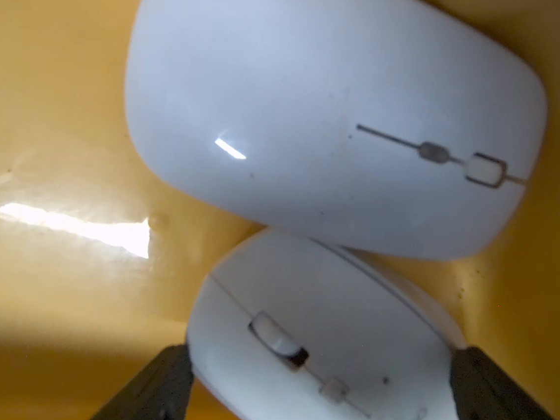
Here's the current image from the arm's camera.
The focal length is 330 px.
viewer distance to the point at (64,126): 0.090 m.
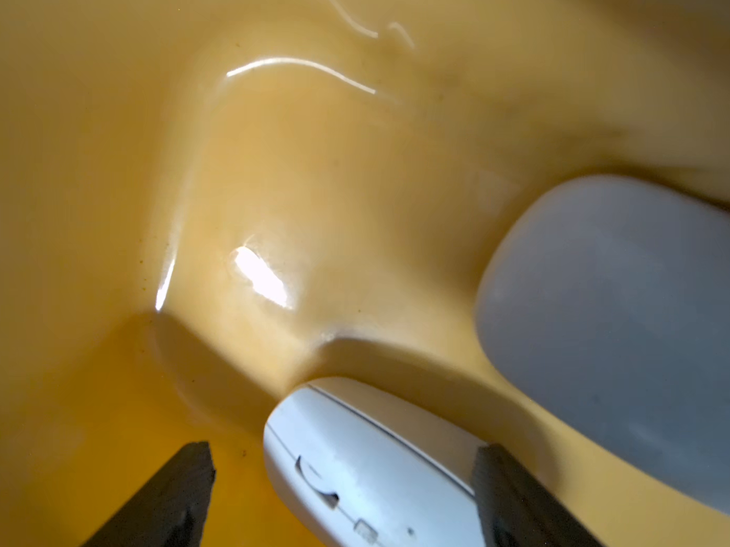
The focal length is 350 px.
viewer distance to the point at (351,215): 0.106 m.
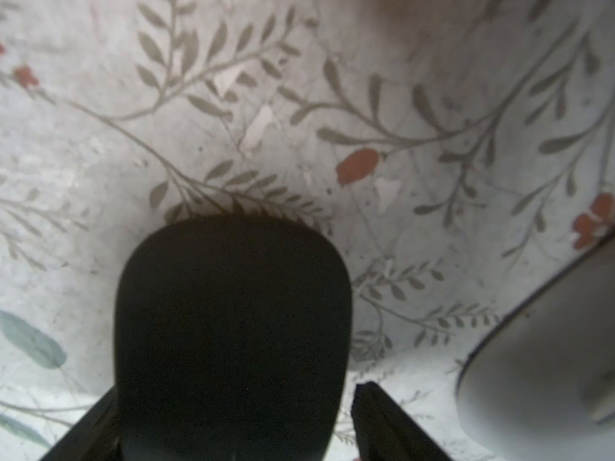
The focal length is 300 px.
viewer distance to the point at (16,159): 0.054 m.
